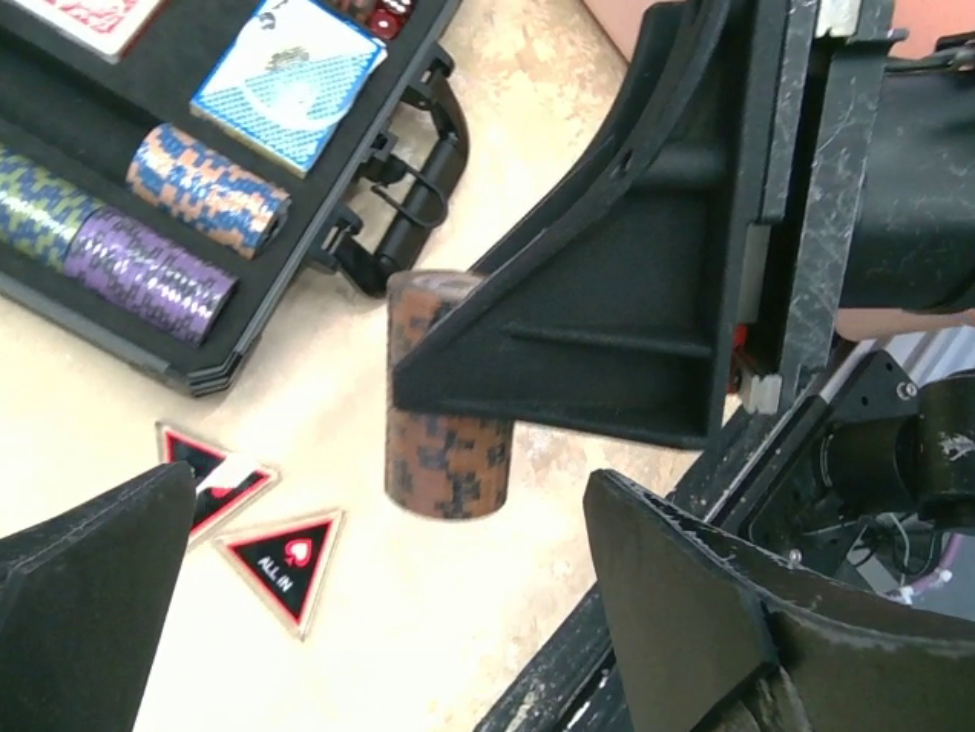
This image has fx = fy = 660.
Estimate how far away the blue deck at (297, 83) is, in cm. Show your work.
Real size ≈ 6.5 cm
Edge pixels: (235, 41), (344, 115)
Apparent size = √((344 - 235)² + (115 - 41)²) = 132 px
Depth = focal length · real size / apparent size = 660 · 6.5 / 132 = 32.5 cm
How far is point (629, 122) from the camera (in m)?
0.18
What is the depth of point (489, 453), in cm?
19.0
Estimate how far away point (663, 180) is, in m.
0.14
